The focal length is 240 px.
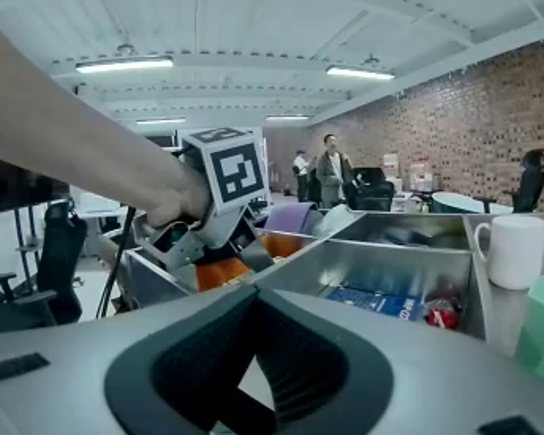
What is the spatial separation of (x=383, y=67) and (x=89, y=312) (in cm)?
515.7

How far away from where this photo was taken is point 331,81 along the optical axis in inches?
152.01

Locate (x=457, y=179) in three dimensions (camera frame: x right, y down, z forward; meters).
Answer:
(2.859, -0.470, 3.159)

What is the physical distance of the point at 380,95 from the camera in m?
3.952

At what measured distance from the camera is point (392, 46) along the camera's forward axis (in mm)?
2759

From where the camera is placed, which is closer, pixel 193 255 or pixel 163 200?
pixel 163 200

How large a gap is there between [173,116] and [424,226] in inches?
175.19

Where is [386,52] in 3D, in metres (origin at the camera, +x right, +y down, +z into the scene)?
(1.832, -2.469, 2.970)

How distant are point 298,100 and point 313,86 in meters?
0.408

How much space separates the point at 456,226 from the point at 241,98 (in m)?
4.181

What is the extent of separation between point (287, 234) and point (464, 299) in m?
0.281

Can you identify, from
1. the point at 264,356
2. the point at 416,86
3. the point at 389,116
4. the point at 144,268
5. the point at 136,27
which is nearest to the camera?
the point at 264,356

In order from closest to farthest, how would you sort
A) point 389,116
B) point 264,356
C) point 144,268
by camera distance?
point 264,356, point 144,268, point 389,116

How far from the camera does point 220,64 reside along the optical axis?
2.892 meters

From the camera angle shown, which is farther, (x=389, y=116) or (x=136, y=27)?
(x=389, y=116)

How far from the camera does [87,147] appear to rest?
5.92 inches

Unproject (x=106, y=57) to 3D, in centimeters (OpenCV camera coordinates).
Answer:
(-233.5, -213.5, 244.5)

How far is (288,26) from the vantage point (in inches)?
89.70

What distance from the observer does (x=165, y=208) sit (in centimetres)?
22.6

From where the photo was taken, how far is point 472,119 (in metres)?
2.713

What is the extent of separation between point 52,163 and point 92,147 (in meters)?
0.034

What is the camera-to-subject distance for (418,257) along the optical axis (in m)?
0.292

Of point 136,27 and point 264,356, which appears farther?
point 136,27
